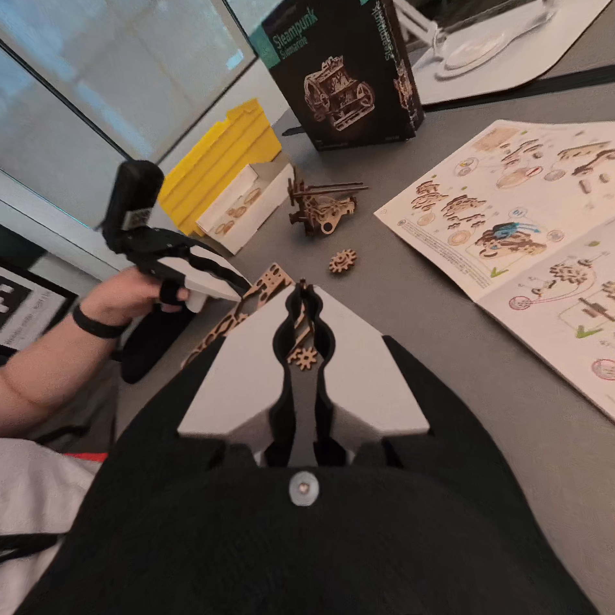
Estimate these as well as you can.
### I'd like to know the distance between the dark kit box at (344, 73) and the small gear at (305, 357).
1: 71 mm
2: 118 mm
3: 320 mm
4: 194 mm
3

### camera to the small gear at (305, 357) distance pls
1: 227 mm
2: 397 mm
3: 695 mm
1

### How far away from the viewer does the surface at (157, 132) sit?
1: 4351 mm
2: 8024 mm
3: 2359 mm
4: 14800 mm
3

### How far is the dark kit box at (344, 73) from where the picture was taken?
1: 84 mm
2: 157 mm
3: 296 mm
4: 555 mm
3

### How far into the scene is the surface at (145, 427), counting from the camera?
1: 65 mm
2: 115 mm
1

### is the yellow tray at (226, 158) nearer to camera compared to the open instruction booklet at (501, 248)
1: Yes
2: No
2

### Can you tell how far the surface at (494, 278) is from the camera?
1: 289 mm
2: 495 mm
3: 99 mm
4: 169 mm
4

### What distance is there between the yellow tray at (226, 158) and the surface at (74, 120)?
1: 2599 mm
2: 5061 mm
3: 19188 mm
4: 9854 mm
1

